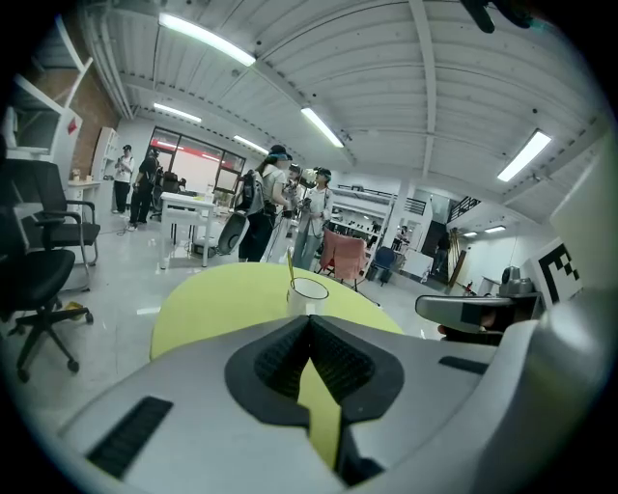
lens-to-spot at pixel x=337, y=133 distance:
297 cm.
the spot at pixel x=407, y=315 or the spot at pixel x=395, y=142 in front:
The spot at pixel x=407, y=315.
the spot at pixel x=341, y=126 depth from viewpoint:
272 cm.
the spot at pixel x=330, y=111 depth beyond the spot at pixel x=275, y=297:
187 cm.
